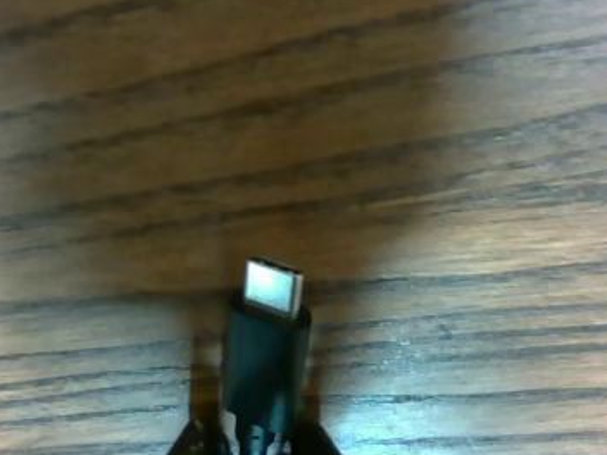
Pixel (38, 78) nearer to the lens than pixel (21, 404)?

Yes

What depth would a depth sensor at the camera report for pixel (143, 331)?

Approx. 85 mm

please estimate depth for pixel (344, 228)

Approx. 79 mm

